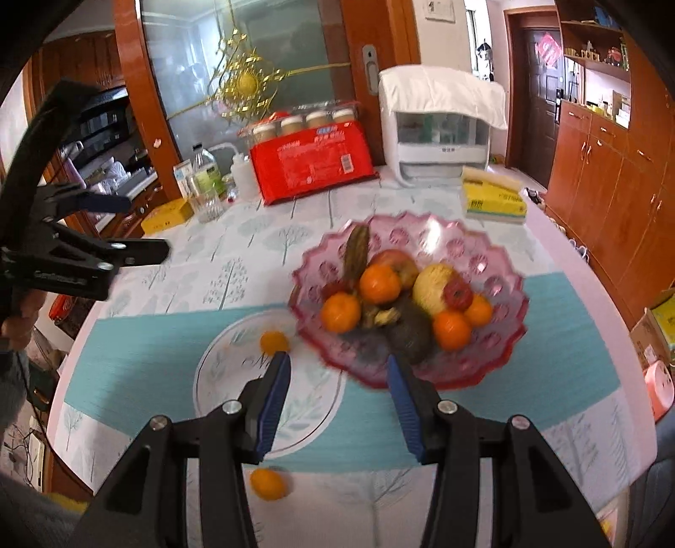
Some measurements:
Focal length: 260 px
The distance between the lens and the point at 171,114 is fifty-six centimetres.
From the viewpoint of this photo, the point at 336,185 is sixty-four centimetres away.
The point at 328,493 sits nineteen centimetres from the camera.
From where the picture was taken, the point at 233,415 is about seven centimetres away.
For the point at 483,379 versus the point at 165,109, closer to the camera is the point at 483,379.
